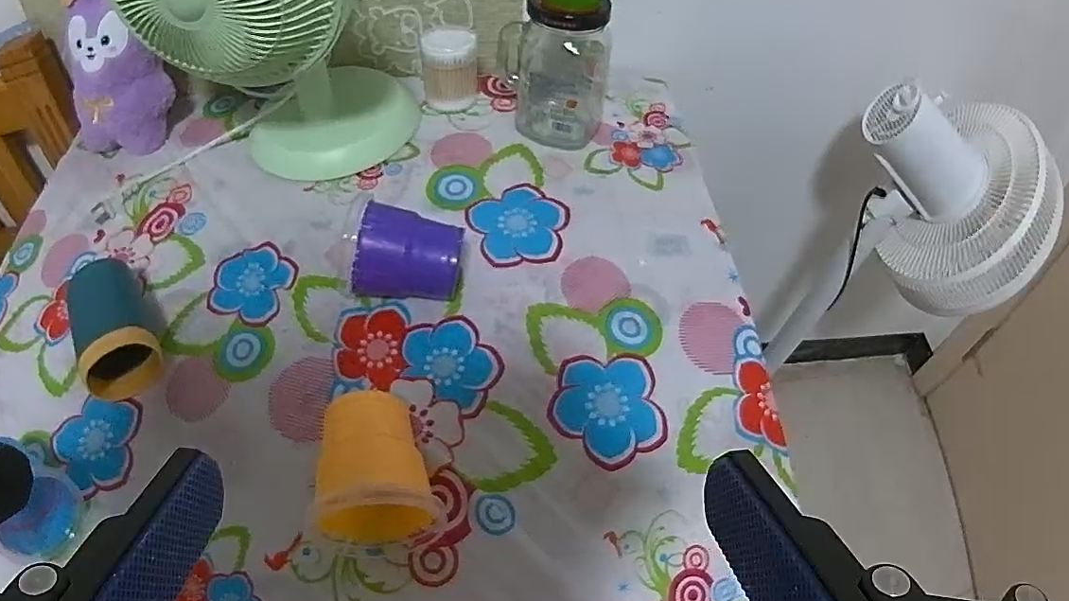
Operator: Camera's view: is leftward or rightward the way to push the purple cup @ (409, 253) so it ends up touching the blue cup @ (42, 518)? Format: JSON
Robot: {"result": "leftward"}
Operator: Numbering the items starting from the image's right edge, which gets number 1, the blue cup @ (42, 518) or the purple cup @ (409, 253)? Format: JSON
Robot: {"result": "the purple cup"}
